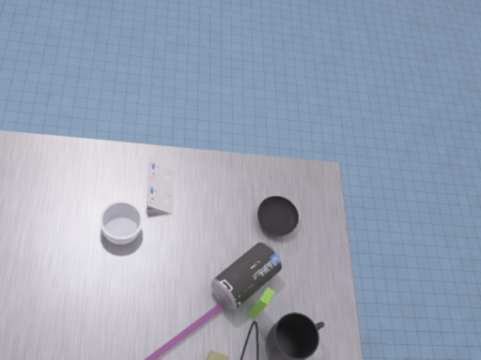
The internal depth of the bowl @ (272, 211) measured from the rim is 0.017 meters.
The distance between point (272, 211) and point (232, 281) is 0.203 meters.
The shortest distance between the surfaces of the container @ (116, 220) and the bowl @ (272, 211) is 0.222 meters.
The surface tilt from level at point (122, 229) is 0 degrees.
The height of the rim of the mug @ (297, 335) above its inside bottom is 0.083 meters.
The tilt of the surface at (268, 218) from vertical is 90 degrees.
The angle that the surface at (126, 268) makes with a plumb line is 90 degrees.
